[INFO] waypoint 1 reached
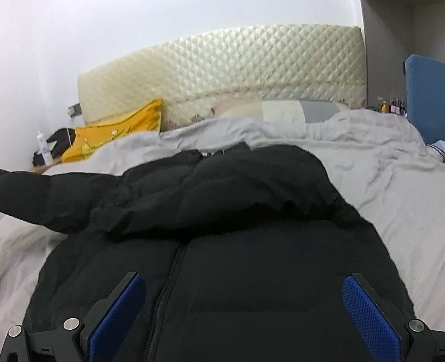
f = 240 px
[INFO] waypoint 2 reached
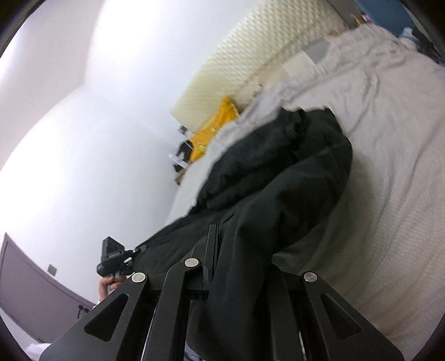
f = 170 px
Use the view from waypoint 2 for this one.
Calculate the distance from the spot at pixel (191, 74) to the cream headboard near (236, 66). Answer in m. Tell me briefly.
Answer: About 0.442m, straight-line.
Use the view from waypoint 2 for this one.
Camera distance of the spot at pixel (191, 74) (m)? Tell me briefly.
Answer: Depth: 1.280m.
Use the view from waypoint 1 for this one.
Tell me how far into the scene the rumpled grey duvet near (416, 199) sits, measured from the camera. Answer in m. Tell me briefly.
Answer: Estimated at 0.382m.
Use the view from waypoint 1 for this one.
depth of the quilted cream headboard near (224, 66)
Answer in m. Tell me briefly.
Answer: About 1.174m.
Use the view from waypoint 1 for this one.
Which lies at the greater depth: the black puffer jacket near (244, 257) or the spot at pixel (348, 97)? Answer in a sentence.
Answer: The spot at pixel (348, 97) is the farther one.
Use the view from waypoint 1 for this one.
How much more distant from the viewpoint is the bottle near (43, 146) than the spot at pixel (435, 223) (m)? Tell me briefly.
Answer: By about 0.833m.
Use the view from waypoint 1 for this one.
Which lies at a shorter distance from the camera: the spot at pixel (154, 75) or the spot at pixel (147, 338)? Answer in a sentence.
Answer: It's the spot at pixel (147, 338).
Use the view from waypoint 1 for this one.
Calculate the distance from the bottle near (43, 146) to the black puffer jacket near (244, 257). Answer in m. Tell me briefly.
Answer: Straight line: 1.466m.
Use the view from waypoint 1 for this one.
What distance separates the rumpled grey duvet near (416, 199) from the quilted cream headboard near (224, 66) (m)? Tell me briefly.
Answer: approx 1.108m
